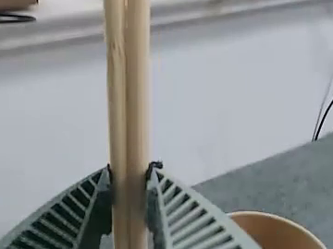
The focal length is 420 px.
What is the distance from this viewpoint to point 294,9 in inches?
20.23

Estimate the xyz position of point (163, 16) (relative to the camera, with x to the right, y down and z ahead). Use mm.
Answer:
(-3, -100, 386)

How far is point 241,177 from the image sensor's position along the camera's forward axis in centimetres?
58.1

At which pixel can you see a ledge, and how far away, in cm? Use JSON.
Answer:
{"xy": [64, 7], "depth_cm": 33.0}

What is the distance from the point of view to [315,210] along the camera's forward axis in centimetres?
52.7

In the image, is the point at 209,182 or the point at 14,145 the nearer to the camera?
the point at 14,145

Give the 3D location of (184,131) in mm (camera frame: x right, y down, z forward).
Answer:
(22, 8, 508)

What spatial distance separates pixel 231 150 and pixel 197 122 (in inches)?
3.44

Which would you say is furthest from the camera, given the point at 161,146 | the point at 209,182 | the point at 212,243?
the point at 209,182

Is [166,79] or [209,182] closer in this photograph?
[166,79]

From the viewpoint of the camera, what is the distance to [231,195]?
54.7cm

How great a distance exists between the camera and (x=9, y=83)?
0.356 metres

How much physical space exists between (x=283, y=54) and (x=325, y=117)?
0.170m

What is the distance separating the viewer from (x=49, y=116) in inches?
15.52

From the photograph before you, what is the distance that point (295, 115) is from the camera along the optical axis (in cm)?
61.8

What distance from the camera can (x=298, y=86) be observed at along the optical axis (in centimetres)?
59.2

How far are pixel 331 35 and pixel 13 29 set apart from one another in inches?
17.11

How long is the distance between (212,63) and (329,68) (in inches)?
8.58
